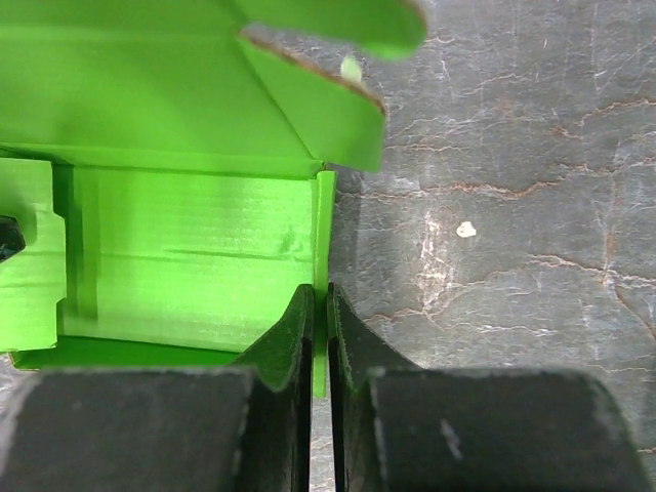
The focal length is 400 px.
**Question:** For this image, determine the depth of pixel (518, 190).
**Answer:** roughly 151 mm

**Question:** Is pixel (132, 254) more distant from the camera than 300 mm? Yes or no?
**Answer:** no

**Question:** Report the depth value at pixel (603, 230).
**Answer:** roughly 149 mm

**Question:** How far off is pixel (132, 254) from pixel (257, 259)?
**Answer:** roughly 54 mm

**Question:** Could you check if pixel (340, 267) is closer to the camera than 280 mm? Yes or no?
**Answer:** yes

